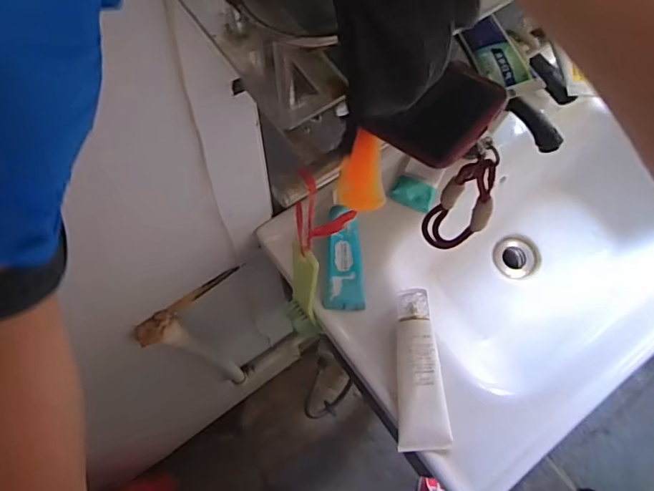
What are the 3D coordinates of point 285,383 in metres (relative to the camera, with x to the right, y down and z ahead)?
(-0.109, 0.360, 1.385)

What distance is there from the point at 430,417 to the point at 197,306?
1.494ft

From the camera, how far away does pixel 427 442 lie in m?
0.56

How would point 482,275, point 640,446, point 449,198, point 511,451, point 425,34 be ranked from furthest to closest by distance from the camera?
point 640,446 → point 482,275 → point 511,451 → point 449,198 → point 425,34

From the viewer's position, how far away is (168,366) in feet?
4.05

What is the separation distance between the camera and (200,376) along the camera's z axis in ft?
4.21

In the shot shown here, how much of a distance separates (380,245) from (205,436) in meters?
0.88

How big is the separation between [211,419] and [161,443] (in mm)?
127

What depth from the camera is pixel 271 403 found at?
1.37 metres

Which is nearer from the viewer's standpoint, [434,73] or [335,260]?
[434,73]

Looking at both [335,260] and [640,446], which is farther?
[640,446]

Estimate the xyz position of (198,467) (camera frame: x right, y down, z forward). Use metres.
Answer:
(-0.310, 0.537, 1.280)

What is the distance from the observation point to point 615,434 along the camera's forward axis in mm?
1346

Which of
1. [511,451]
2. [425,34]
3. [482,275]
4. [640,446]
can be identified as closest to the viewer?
[425,34]

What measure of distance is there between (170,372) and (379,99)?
3.635ft

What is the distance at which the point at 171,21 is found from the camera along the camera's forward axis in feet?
1.06

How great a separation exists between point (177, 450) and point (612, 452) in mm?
1076

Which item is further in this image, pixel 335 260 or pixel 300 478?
pixel 300 478

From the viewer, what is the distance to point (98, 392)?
111.9 cm

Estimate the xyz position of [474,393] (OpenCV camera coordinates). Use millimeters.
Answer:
(172, 172, 617)

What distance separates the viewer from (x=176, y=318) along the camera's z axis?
26.40 inches

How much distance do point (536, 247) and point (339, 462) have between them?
33.71 inches

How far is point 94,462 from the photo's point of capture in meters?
1.14
